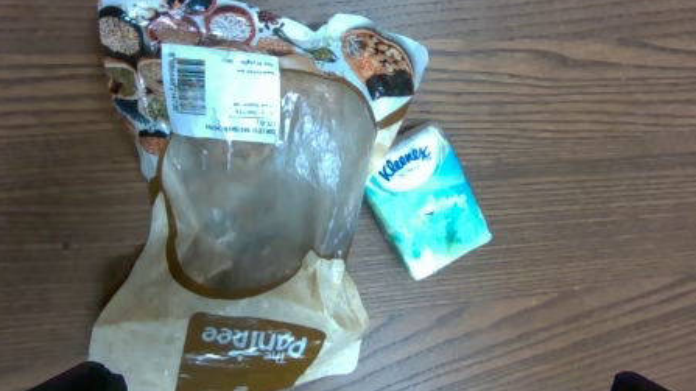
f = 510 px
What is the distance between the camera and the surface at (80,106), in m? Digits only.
0.258

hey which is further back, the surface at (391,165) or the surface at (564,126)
surface at (564,126)

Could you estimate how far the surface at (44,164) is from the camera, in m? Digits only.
0.260

